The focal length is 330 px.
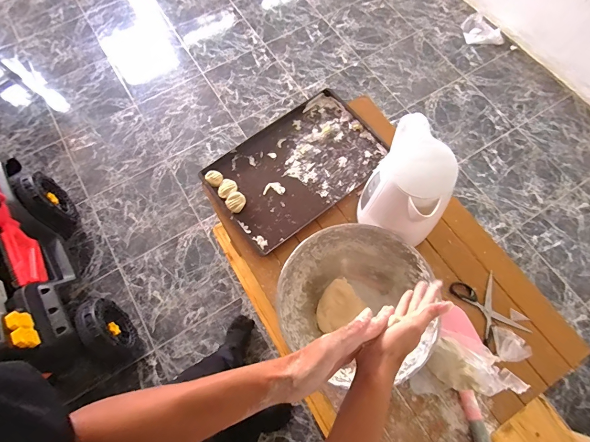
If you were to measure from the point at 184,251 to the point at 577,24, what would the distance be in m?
2.134

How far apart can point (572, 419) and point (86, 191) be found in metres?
2.207

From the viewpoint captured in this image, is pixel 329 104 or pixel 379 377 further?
pixel 329 104

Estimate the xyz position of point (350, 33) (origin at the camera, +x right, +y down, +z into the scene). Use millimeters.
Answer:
(319, -1069, 1889)

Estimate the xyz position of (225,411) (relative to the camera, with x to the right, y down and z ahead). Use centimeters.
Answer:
(-7.5, 20.6, 35.9)

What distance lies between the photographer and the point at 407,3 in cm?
191.7

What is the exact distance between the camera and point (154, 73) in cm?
249.1

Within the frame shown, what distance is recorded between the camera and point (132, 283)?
4.725 feet

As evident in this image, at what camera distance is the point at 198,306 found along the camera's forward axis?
140.9 centimetres

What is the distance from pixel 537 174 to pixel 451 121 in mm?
461

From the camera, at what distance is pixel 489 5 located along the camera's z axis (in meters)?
1.853

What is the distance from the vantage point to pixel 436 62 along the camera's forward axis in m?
1.766

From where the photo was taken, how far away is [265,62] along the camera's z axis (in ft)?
6.030

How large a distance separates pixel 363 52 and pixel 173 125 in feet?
3.594

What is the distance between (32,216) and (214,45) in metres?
1.268

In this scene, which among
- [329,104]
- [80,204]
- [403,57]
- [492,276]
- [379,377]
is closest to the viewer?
[379,377]

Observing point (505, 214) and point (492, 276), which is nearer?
point (492, 276)

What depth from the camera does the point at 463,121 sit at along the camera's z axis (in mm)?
1636

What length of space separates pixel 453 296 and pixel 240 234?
436 mm

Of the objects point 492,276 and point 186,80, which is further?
point 186,80

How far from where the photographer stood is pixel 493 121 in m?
1.621

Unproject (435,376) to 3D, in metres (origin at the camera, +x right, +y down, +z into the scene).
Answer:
(0.245, 0.271, 0.567)

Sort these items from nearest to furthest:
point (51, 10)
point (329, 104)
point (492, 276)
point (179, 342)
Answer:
point (492, 276)
point (329, 104)
point (179, 342)
point (51, 10)
